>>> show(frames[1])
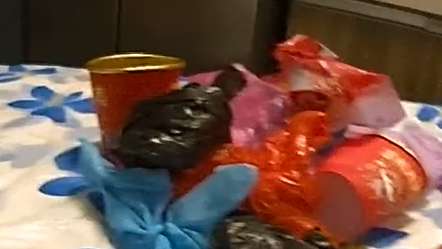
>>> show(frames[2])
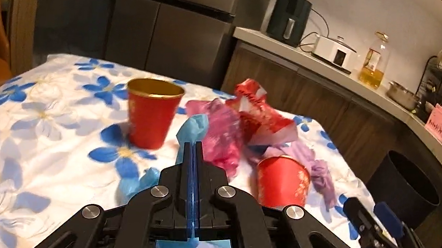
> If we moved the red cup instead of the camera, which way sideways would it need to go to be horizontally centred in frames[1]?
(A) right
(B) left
B
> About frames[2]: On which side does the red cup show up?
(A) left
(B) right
A
